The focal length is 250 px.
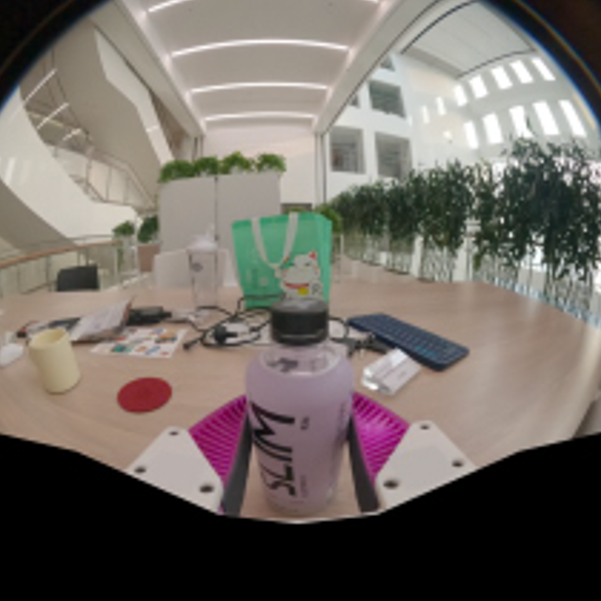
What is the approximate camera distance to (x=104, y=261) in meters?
3.85

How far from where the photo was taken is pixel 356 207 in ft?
14.15

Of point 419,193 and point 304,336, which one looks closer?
point 304,336

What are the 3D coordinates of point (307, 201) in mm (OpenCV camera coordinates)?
(235, -3206, 7698)

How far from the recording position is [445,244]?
99.90 inches

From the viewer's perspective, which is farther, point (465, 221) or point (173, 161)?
point (173, 161)

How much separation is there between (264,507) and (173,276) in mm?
1123

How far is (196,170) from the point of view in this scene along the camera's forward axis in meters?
2.70

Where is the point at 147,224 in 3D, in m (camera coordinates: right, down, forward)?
(-2.108, -1.035, 2.856)

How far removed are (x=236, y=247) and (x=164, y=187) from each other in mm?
2781

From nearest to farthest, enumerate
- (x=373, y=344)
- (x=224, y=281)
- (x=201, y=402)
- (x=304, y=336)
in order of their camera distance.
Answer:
(x=304, y=336) → (x=201, y=402) → (x=373, y=344) → (x=224, y=281)

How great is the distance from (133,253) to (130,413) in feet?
11.51

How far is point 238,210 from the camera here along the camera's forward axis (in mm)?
2824

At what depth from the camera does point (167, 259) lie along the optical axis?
1.06 m

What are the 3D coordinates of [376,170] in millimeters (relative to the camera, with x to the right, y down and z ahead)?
(2149, -3667, 6148)

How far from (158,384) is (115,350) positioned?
193mm

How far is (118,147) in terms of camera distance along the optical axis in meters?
3.58

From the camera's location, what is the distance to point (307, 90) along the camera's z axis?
516.3 centimetres

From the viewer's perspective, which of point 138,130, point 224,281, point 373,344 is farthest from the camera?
point 138,130

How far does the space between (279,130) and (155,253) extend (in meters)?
6.79

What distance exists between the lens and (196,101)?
497.8cm

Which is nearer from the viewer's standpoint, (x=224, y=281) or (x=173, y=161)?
(x=224, y=281)

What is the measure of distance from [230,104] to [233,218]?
5.86 metres
